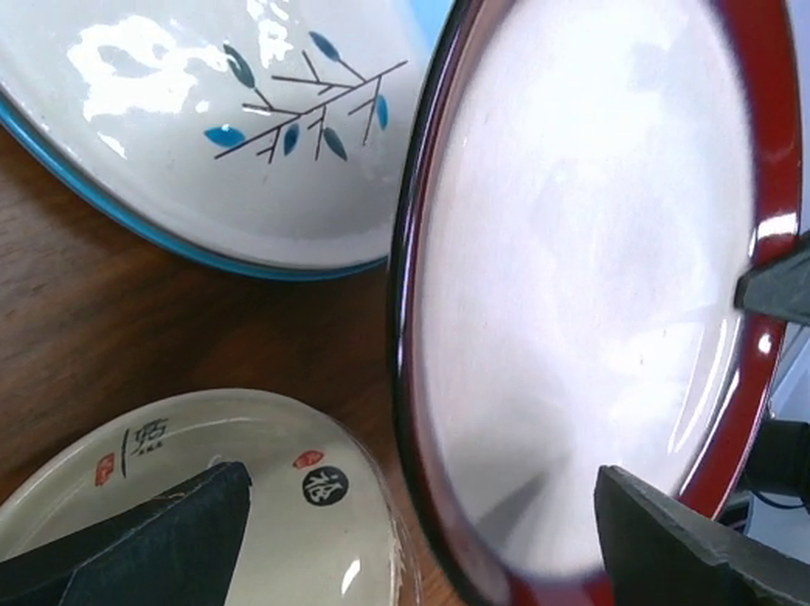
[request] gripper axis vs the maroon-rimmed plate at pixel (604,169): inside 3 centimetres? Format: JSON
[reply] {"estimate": false}
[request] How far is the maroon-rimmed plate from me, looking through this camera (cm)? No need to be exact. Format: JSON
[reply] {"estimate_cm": 17}
